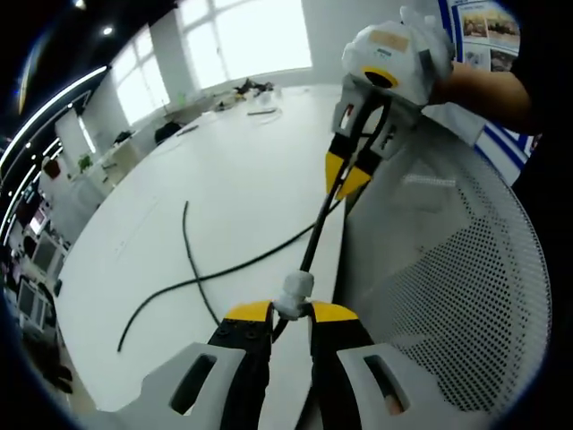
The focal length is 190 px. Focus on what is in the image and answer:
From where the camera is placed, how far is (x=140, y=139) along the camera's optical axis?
1.12 metres

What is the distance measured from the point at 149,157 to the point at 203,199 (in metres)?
0.82

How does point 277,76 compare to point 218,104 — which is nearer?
point 218,104

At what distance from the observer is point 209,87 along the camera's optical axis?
1.91 meters

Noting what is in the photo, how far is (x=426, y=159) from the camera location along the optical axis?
0.587 ft

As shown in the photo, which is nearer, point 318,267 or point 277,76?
point 318,267

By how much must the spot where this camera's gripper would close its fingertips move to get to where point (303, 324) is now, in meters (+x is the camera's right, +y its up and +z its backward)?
(0.016, -0.093, -0.121)

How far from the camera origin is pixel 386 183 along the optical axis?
26.2 centimetres

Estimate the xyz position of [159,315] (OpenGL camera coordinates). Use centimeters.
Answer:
(-24.3, -18.6, -25.9)

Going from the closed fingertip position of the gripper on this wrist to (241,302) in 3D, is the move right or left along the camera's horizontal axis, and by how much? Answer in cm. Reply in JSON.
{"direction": "left", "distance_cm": 7.9}

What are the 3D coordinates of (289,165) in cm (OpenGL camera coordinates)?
(0.1, 14.3, -51.3)

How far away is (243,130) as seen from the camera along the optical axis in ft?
2.58

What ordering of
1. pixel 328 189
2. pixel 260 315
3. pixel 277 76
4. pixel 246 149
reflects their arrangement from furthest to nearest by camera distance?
pixel 277 76
pixel 246 149
pixel 328 189
pixel 260 315

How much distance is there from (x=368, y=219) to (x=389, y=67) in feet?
0.80

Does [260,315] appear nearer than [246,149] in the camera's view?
Yes

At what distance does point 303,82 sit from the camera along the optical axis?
176.6 centimetres

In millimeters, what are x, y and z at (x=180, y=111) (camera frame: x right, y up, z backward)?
(-1556, 1503, -2081)

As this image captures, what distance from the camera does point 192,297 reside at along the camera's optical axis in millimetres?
283

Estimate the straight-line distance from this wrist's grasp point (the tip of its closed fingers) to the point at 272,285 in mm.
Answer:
180

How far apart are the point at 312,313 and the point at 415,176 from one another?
0.21 m

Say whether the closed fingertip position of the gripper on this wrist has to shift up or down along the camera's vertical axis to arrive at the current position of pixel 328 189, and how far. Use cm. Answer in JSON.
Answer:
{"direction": "up", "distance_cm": 8.8}

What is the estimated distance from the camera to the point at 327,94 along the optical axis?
1130 millimetres

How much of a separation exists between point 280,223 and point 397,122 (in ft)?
0.92

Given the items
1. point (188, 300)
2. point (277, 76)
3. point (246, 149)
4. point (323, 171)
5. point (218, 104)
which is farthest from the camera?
point (277, 76)

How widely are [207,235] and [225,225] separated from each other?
0.148ft

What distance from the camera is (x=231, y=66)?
169.9 cm

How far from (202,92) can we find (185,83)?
328mm
